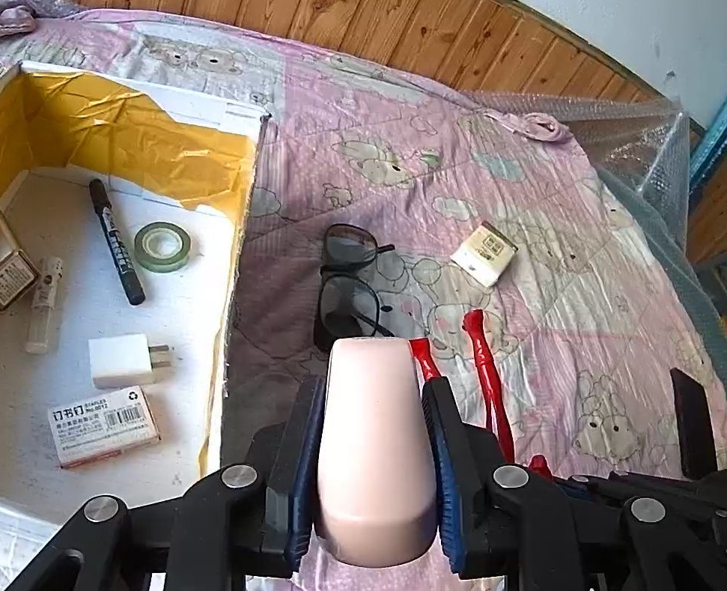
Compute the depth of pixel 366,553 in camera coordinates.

3 inches or so.

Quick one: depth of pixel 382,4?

Approximately 25 inches.

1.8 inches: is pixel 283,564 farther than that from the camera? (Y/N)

Y.

